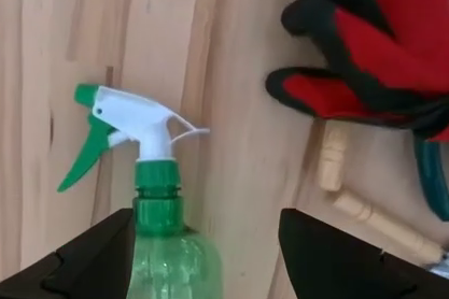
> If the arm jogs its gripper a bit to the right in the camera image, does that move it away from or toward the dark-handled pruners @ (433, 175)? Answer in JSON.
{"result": "toward"}
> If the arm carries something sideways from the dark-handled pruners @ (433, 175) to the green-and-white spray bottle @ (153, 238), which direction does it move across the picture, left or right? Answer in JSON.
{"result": "left"}
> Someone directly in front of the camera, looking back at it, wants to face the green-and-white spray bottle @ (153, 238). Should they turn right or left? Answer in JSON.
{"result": "right"}
